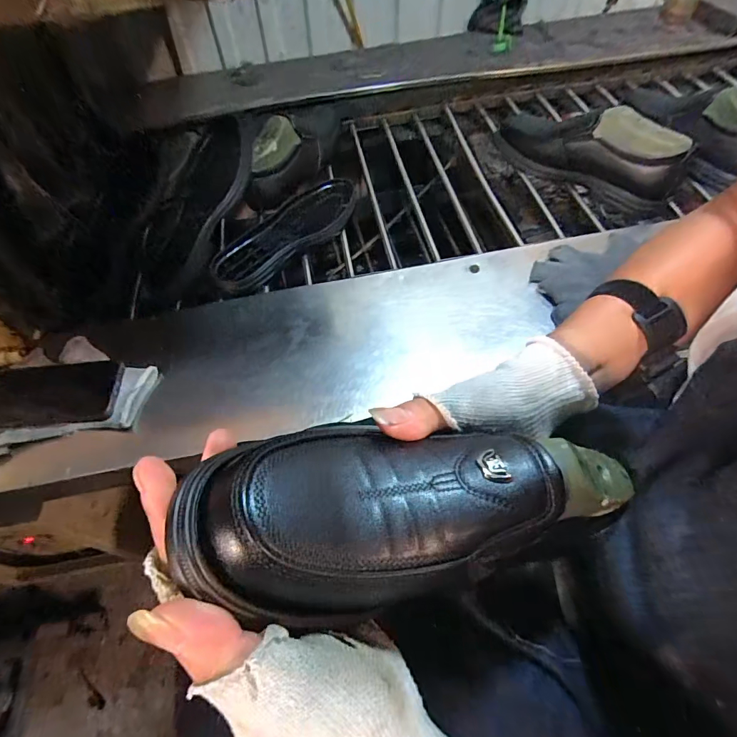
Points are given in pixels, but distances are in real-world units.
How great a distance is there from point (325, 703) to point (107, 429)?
0.420 meters

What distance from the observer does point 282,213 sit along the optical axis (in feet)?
2.232

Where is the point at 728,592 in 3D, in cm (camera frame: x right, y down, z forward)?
(18.1, 11.3, 21.3)

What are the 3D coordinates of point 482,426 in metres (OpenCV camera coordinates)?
(0.071, 0.036, 0.262)

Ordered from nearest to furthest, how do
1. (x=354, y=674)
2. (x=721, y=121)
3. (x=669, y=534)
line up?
(x=354, y=674) < (x=669, y=534) < (x=721, y=121)

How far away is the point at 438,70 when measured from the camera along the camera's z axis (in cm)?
91.0

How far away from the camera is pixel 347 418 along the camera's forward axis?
46.5 cm

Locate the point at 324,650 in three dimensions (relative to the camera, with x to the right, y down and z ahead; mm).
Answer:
(-19, 120, 174)

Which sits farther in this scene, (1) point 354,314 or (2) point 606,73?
(2) point 606,73

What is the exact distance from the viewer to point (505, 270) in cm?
57.9

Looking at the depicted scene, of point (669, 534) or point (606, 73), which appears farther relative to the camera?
point (606, 73)

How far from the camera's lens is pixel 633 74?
3.199 ft

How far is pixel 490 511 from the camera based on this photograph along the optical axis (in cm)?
20.5

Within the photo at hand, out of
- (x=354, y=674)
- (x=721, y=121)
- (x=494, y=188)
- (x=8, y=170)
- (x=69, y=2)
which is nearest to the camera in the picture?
(x=354, y=674)

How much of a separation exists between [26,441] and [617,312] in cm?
59.5

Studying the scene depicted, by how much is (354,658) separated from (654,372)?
0.299 meters

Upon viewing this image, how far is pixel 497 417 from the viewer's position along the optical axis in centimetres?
26.6

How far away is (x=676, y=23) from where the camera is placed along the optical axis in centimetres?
103.4

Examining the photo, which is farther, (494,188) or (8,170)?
(494,188)

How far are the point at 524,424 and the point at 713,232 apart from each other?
0.713 feet

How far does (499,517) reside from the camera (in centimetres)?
20.5

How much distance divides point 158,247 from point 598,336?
597 millimetres

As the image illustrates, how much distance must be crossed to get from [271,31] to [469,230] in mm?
626
